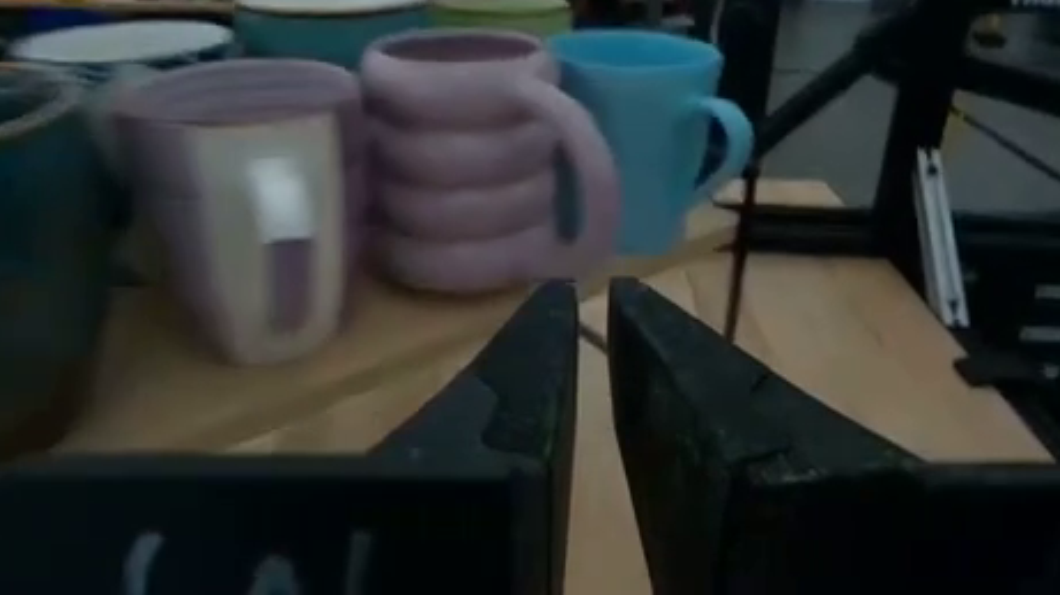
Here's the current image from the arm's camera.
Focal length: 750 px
**If someone pokes the right side of the handle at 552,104 from the camera's perspective, does it slide farther or closer with respect to the purple mug at 240,132?**
closer

**Split the photo with one vertical cut so the handle and the purple mug at 240,132 land in different parts: is the purple mug at 240,132 in the right or left part?**
left

